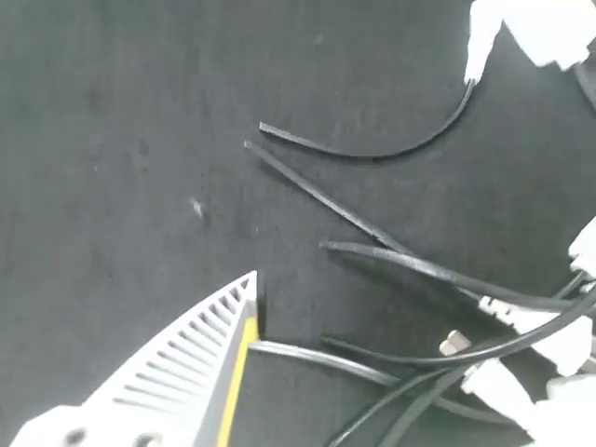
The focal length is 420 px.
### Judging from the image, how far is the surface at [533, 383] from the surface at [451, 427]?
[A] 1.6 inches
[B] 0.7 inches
[A]

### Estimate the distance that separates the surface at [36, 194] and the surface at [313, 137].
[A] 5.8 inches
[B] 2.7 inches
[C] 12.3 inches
[A]

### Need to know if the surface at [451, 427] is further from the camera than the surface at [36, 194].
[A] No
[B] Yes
[A]

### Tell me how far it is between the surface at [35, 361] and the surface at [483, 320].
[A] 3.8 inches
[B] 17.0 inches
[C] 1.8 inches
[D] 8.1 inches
[D]

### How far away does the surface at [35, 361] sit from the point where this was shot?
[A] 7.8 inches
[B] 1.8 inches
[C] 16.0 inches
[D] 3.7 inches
[A]

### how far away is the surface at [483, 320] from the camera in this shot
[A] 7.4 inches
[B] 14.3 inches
[A]

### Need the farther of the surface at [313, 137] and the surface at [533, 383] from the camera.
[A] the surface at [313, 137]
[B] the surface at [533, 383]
[A]

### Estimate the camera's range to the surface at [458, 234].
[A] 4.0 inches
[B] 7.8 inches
[B]

